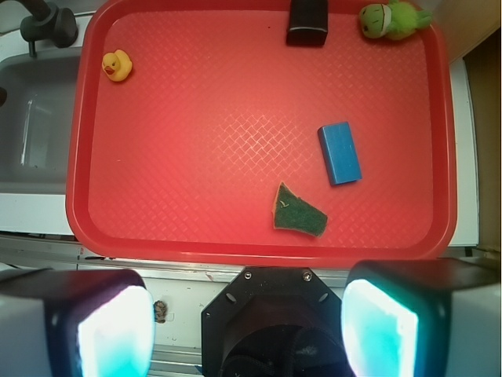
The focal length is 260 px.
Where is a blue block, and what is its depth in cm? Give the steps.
Position in the image: (340, 151)
Endpoints: (332, 124), (347, 183)
Span in the image = √((347 - 332)² + (183 - 124)²) = 61 px
True span ≈ 6.3 cm
Distance from the camera = focal length × true span / span in the image = 260 × 6.3 / 61 = 26.9 cm
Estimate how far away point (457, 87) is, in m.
0.281
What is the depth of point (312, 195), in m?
0.276
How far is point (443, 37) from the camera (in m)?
0.264
